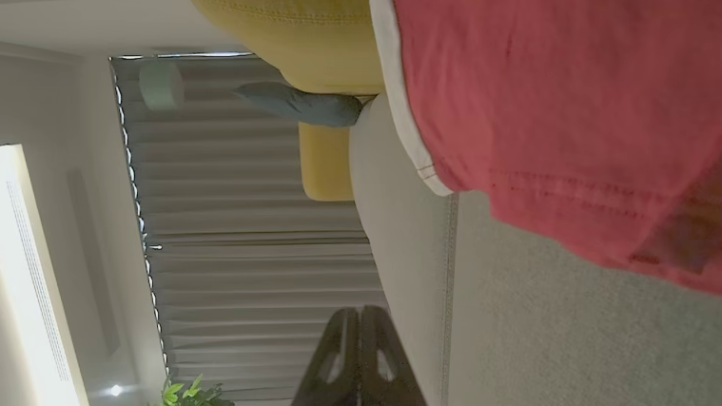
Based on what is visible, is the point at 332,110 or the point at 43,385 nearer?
the point at 332,110

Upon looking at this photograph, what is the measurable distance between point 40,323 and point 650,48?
3574mm

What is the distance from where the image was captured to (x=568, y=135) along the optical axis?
0.434 feet

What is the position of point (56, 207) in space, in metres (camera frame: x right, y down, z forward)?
(-2.131, 0.031, 3.273)

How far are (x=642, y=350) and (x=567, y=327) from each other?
48mm

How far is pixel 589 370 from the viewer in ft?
0.64

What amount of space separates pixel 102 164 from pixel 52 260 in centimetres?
94.9

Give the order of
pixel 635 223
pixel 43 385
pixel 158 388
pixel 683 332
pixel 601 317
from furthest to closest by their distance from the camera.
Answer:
pixel 158 388 → pixel 43 385 → pixel 601 317 → pixel 683 332 → pixel 635 223

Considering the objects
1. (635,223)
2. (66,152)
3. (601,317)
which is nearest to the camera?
(635,223)

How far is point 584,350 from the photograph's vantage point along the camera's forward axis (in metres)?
0.20

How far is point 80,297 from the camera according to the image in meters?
3.46

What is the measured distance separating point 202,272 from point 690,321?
4208mm

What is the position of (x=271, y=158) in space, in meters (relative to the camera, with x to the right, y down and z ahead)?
(-0.722, -0.349, 3.896)

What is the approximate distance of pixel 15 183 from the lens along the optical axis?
2.81m

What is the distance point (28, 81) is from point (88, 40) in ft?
1.94

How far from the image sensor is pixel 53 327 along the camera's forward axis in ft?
9.63

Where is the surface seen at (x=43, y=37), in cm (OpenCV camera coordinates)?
(-168.7, -87.3, 260.8)

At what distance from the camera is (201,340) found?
13.624ft

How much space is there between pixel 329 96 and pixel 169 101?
6.008 feet

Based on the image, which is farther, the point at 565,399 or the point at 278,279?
the point at 278,279

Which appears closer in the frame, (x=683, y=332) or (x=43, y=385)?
(x=683, y=332)

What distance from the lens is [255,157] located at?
12.754ft

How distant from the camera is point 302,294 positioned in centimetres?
411.2
